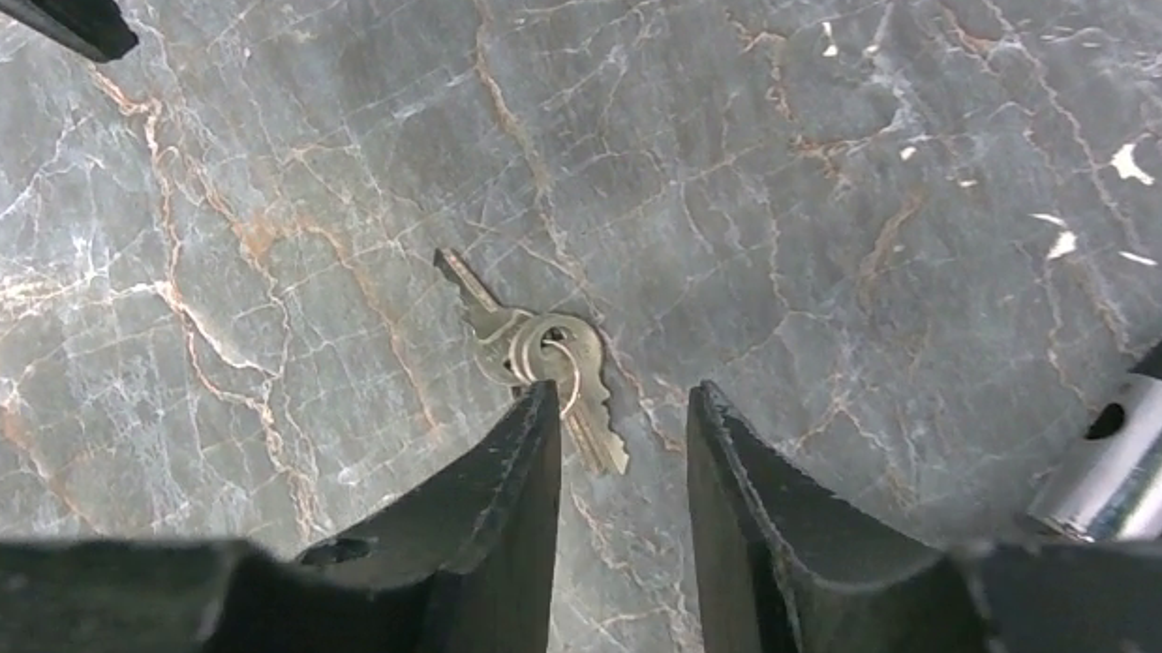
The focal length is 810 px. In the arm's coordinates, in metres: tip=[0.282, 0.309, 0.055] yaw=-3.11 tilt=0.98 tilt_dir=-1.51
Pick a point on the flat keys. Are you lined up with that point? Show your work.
Flat keys: pixel (502, 321)
Going straight down, the gripper lands at: (635, 392)
Offset right in the picture ≈ -0.032 m
Offset up in the picture ≈ 0.017 m
Picture right, in the arm's axes = (cos(yaw), sin(yaw)) = (cos(-3.11), sin(-3.11)) = (-1.000, -0.032)
Picture up, in the arm's axes = (-sin(yaw), cos(yaw)) = (0.032, -1.000)
Move = offset right × picture right + offset up × picture up = -0.032 × (-1.000, -0.032) + 0.017 × (0.032, -1.000) = (0.033, -0.016) m
New position = tip + move = (0.282, 0.309) + (0.033, -0.016) = (0.315, 0.293) m
Length of the move = √(0.033² + (-0.016)²) = 0.037 m
Lined up (within 0.02 m)? 0.037 ≥ 0.02, so no
